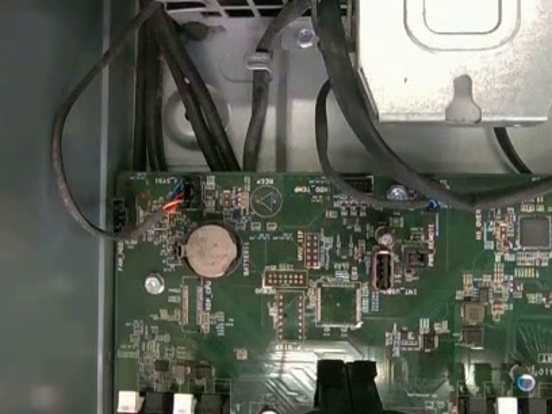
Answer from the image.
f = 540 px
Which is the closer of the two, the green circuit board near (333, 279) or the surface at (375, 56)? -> surface at (375, 56)
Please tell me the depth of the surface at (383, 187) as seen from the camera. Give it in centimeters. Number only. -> 20.4
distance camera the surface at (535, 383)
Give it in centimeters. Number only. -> 19.5
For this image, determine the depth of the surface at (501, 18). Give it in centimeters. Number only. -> 11.8
